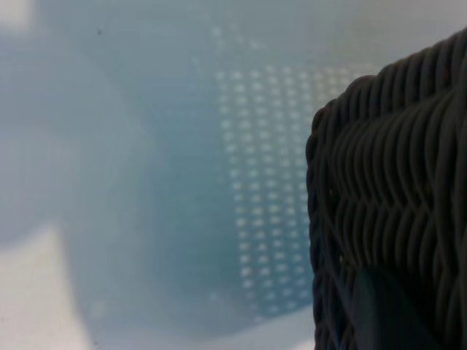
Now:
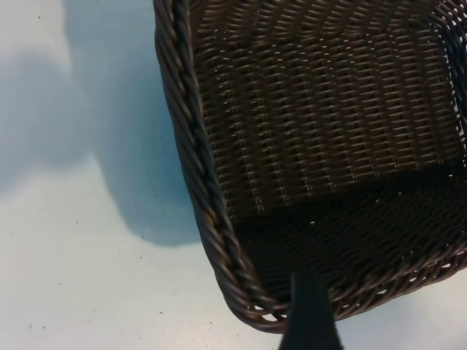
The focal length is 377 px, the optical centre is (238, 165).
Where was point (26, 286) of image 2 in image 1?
out of view
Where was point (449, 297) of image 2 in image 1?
out of view
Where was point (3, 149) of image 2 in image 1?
out of view
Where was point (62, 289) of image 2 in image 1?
out of view
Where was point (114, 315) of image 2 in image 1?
out of view
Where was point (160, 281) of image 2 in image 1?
out of view
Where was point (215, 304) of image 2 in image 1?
out of view
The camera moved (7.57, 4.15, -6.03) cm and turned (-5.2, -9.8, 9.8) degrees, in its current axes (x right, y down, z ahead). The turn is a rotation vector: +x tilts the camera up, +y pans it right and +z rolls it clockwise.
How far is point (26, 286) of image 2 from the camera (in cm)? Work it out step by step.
Match in image 1: out of view, so can't triangulate
Depth by eye ≈ 26.5 cm
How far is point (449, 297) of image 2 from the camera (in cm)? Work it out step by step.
Match in image 1: out of view, so can't triangulate
Depth by eye ≈ 39.5 cm
